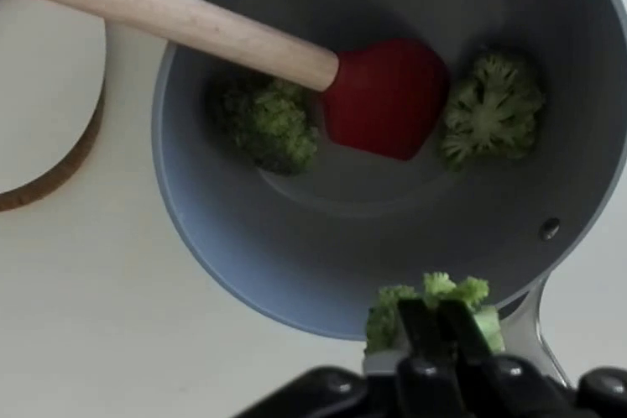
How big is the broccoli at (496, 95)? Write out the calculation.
Actual size ≈ 5.6 cm
Edge pixels: (482, 155), (507, 53)
Size in pixels = √((507 − 482)² + (155 − 53)²) = 105 px
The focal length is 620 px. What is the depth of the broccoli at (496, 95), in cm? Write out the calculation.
Depth = focal length × actual size / size in pixels = 620 × 5.6 / 105 = 33.1 cm
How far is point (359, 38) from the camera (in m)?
0.342
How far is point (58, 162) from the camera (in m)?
0.370
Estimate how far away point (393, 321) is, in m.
0.165
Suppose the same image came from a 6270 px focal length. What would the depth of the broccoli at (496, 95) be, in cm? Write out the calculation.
Depth = focal length × actual size / size in pixels = 6270 × 5.6 / 105 = 334.4 cm
